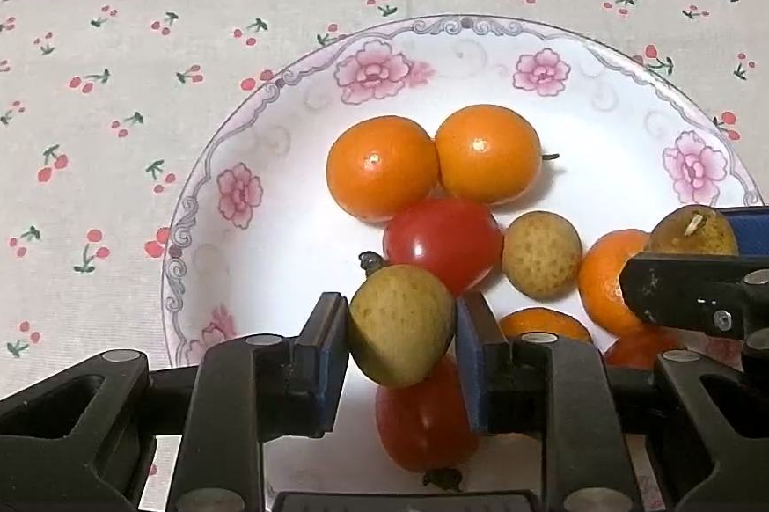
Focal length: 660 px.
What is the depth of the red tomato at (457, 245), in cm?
19.6
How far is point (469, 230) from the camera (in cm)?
19.1
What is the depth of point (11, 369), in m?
0.190
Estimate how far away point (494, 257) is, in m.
0.195
